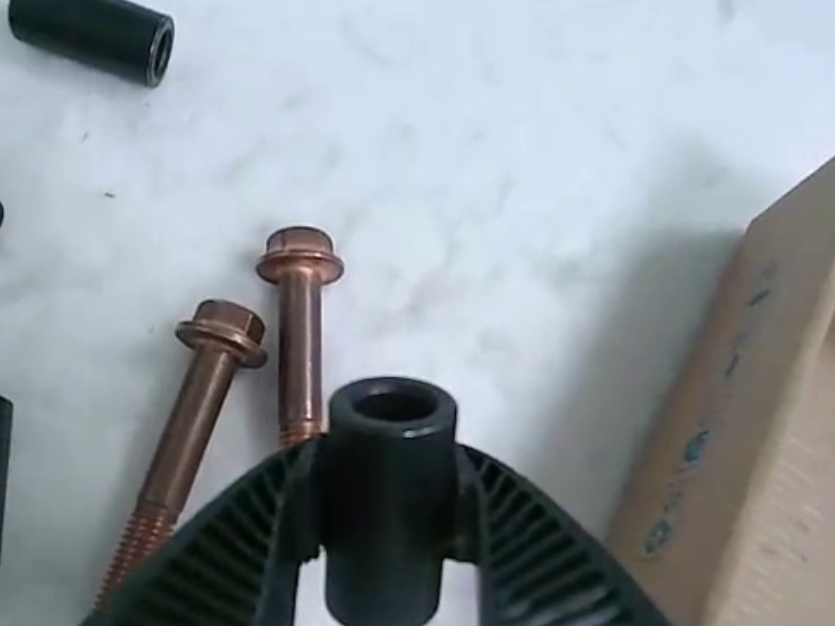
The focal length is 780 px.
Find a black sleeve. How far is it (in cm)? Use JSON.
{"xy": [388, 511], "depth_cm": 12.0}
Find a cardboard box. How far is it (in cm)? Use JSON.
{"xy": [832, 466], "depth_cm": 22.1}
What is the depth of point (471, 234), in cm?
22.2
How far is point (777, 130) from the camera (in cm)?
26.7
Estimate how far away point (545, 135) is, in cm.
24.1
